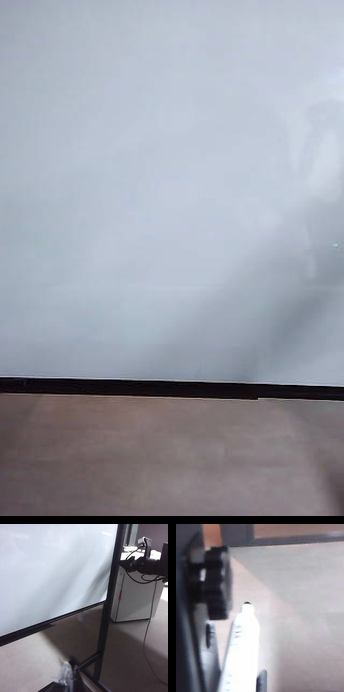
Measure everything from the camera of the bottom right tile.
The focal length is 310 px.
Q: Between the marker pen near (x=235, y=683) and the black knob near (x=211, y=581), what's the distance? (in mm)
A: About 47 millimeters.
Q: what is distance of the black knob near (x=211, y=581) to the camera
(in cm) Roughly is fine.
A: Estimated at 9 centimeters.
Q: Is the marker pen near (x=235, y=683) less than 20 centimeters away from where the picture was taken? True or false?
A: True.
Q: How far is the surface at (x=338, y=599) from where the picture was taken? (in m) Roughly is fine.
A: Approximately 1.98 meters.
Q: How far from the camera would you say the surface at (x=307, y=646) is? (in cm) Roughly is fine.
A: Looks like 158 centimeters.
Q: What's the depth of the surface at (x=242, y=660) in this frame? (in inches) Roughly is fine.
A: The depth is 5 inches.
